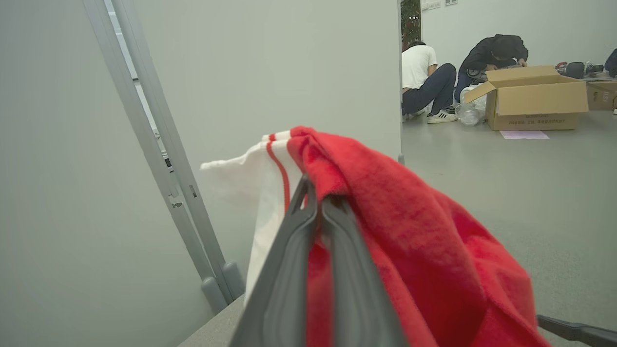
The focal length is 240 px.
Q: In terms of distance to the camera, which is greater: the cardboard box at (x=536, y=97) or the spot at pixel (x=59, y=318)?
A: The cardboard box at (x=536, y=97).
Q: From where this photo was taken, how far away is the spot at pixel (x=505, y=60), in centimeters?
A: ~242.0cm.
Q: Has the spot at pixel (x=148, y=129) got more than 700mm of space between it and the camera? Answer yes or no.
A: No.
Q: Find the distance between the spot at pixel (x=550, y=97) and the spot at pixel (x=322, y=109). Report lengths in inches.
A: ~87.8in.
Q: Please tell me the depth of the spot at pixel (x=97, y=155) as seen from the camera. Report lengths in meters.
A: ~0.434m.
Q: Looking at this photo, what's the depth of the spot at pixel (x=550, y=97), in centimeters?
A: ~184.6cm.
